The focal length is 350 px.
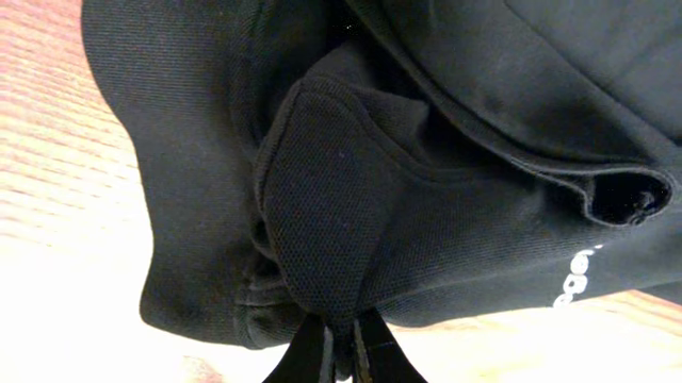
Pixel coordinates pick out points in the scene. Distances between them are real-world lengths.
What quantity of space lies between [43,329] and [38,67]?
121 mm

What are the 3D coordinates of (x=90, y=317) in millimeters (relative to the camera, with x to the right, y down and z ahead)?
(-123, 61, 166)

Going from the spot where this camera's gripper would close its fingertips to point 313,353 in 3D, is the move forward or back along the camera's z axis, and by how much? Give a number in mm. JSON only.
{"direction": "back", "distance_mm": 32}

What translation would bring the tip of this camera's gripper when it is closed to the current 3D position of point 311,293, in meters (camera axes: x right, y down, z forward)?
(-0.008, -0.005, 0.004)

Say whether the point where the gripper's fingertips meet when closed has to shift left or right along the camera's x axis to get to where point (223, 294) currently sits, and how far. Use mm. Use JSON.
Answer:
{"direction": "left", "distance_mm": 55}

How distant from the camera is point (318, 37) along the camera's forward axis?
5.69 inches

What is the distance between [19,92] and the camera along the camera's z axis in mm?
137

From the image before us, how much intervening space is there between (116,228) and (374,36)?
0.144 meters

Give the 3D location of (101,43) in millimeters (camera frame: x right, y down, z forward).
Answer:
(-91, -56, 130)

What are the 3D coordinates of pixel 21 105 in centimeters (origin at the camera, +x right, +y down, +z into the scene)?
(-12.9, -3.5, 13.8)

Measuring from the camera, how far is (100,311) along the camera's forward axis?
16.6cm

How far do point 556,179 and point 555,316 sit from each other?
109mm

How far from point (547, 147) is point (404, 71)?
81mm

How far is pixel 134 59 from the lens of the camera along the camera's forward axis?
131mm

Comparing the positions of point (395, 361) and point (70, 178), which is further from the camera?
point (70, 178)

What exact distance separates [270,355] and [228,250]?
7.0 cm

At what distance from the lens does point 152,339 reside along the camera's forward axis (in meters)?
0.175

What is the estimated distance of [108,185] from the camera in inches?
5.98

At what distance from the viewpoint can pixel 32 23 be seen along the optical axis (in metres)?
0.132

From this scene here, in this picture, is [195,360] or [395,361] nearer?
[395,361]

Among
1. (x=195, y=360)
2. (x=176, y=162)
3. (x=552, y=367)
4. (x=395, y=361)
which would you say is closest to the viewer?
(x=395, y=361)

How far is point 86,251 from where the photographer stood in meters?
0.158

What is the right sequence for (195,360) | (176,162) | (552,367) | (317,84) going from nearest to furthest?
(317,84)
(176,162)
(195,360)
(552,367)

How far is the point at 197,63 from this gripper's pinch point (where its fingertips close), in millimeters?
106

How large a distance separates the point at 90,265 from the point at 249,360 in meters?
0.093

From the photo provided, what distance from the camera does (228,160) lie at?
15.0 centimetres

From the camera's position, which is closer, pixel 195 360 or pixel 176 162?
pixel 176 162
